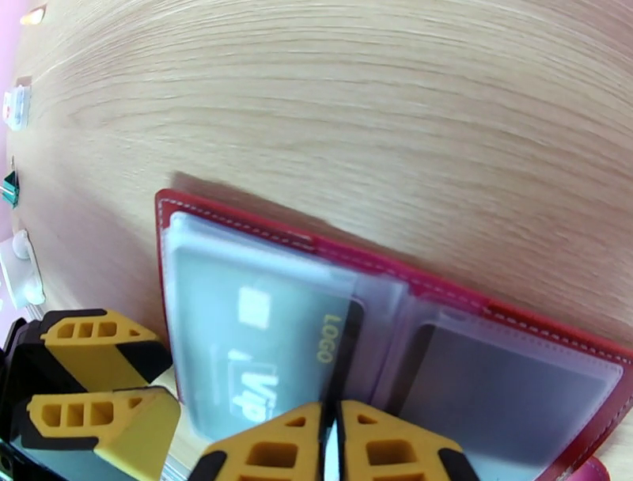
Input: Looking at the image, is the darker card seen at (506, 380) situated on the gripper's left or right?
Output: Right.
